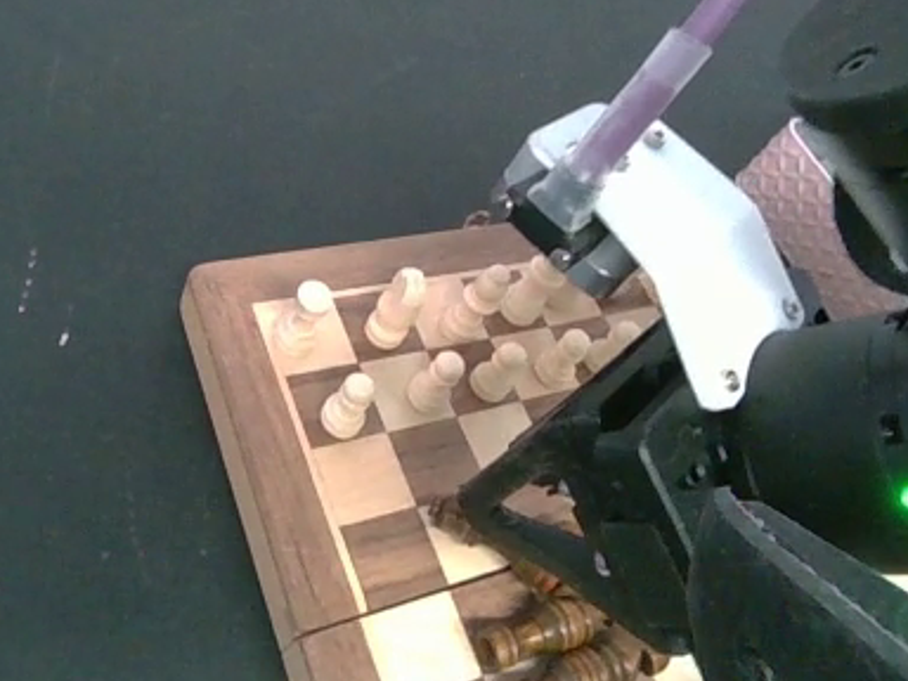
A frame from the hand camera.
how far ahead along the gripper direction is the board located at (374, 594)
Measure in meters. That'd be 0.151 m.
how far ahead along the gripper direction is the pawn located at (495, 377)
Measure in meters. That'd be 0.226 m.
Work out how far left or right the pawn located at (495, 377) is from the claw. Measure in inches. Should be 2.2 in to the right.
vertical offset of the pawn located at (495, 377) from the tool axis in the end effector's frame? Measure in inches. The gripper should go 5.3 in down.
